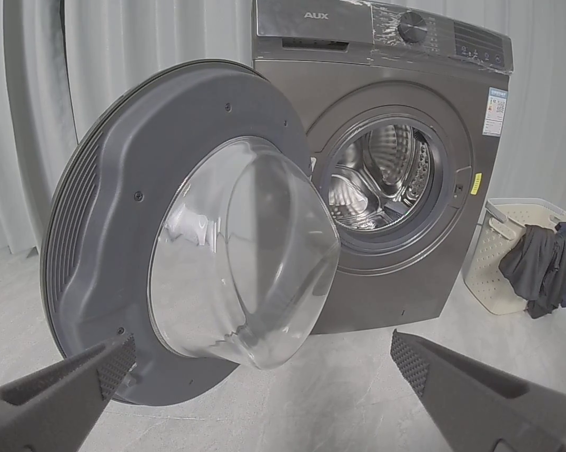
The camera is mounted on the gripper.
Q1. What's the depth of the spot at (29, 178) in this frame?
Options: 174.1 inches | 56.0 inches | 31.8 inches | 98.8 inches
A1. 31.8 inches

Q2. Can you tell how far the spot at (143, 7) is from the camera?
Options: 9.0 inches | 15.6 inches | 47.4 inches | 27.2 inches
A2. 27.2 inches

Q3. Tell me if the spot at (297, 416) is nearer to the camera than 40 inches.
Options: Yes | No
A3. Yes

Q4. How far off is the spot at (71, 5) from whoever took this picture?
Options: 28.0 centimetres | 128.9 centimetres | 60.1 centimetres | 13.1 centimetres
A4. 60.1 centimetres

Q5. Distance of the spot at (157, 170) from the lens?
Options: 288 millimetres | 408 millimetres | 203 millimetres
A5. 203 millimetres

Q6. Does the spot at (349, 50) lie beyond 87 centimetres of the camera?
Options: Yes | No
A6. No

